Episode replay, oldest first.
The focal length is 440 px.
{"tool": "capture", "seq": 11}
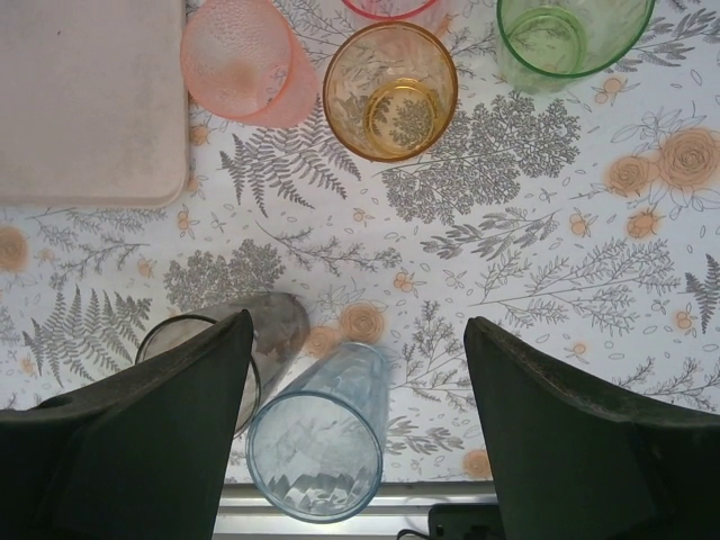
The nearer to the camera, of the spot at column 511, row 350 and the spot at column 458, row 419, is the spot at column 511, row 350.
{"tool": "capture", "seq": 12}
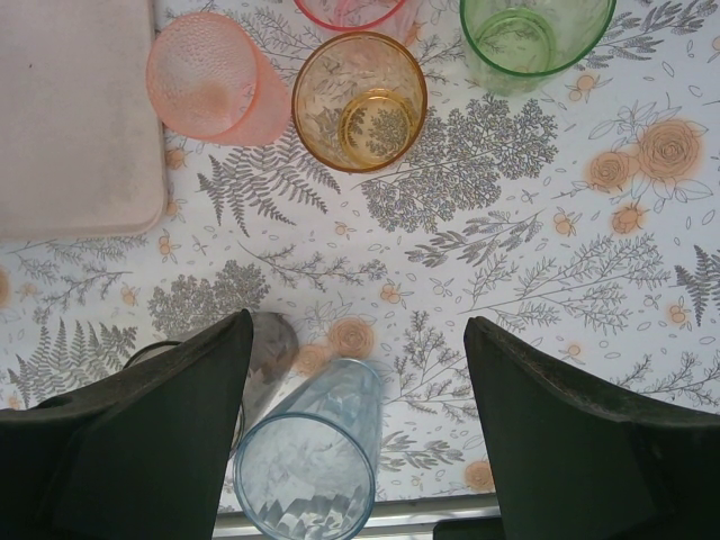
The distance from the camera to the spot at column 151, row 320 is 16.1 inches.
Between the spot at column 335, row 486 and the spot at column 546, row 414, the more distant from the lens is the spot at column 335, row 486.
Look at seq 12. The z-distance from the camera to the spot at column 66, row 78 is 15.4 inches.
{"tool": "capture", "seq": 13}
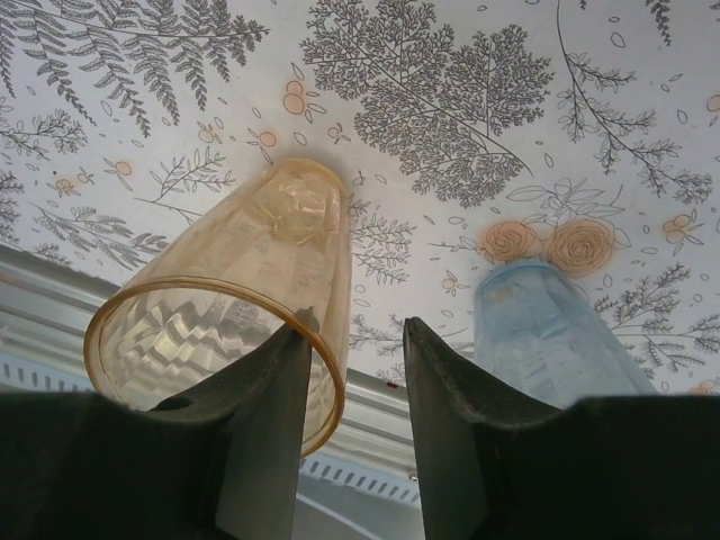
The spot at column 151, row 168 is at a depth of 9.9 inches.
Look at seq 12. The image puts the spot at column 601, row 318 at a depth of 13.5 inches.
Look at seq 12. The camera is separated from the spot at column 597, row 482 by 2.6 inches.
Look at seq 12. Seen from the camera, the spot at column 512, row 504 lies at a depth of 4.1 inches.
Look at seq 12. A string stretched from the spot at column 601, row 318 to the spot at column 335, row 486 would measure 9.3 inches.
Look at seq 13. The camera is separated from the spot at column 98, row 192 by 10.3 inches.
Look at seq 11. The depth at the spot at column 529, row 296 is 14.1 inches.
